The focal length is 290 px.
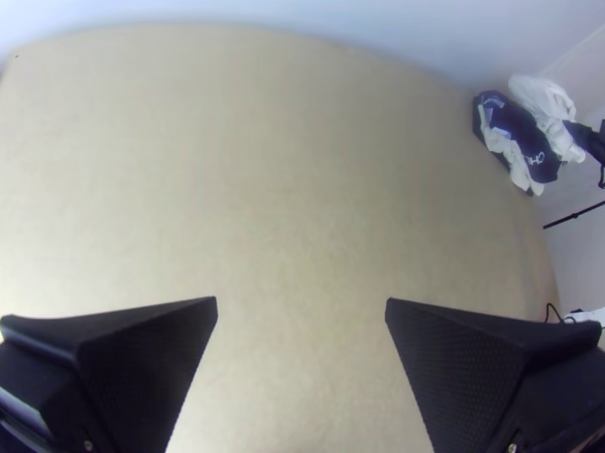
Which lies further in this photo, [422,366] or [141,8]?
[141,8]

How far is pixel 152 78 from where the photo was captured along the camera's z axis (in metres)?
0.301

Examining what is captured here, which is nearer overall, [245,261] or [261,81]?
[245,261]

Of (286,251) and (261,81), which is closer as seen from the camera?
(286,251)

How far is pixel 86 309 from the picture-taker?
20.2 centimetres

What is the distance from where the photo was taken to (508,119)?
51.1cm

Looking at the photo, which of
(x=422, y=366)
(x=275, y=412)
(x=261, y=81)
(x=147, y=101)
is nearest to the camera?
(x=422, y=366)

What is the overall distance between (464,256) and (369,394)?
0.272 metres

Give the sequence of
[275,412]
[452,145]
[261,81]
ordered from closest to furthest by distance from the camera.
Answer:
1. [275,412]
2. [261,81]
3. [452,145]

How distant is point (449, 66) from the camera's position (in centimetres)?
70.1

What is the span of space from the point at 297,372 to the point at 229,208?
0.179m

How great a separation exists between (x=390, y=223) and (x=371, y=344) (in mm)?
158

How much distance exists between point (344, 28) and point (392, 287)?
565 mm

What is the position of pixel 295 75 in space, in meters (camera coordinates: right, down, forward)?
(-0.010, -0.229, 0.395)

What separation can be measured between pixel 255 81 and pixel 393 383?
429mm

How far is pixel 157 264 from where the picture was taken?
244 mm

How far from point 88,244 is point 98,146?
0.110m

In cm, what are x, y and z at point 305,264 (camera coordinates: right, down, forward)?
(0.3, 4.0, 30.4)

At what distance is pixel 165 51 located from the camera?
1.053 ft

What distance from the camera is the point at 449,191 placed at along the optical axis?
0.454m

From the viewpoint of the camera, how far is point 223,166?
0.302 metres

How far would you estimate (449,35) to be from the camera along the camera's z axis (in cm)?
57.3

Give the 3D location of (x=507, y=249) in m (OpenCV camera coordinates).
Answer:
(0.428, 0.046, 0.493)
